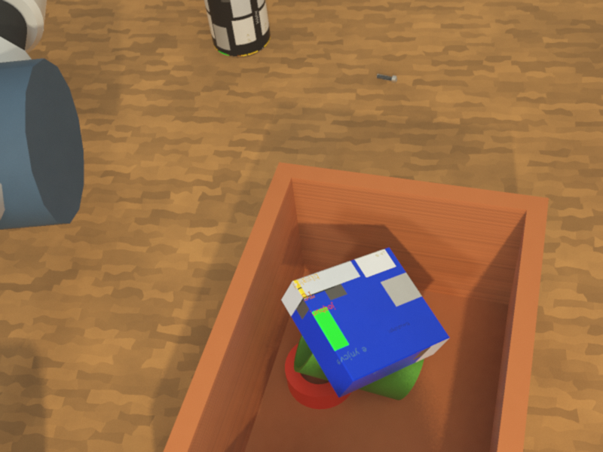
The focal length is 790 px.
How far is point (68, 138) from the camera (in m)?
0.518
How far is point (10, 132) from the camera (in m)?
0.444
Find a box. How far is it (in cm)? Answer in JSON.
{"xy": [363, 320], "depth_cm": 51.5}
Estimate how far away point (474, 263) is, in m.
0.617
